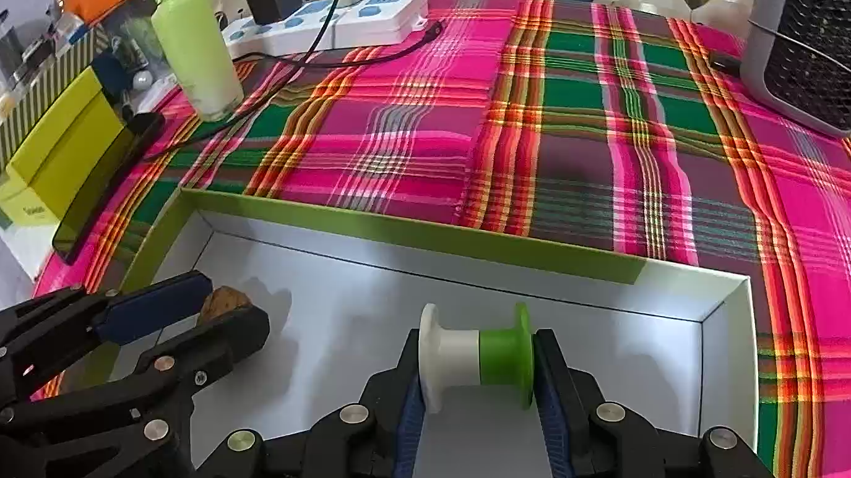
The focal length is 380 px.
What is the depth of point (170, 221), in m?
0.139
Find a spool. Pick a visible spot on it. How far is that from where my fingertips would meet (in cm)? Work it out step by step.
Where the fingertips would meet: pixel (480, 350), depth ≈ 12.9 cm
Spool: pixel (450, 356), depth ≈ 10.7 cm
Ahead = object depth - fingertip depth = 10.7 - 12.9 = -2.2 cm
Right of the fingertips ≈ -0.9 cm
Down from the fingertips ≈ -0.4 cm
Total distance = √(ahead² + right² + down²) = √((-2.2)² + (-0.9)² + (-0.4)²) = 2.4 cm
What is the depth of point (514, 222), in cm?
16.1
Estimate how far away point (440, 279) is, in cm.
14.4
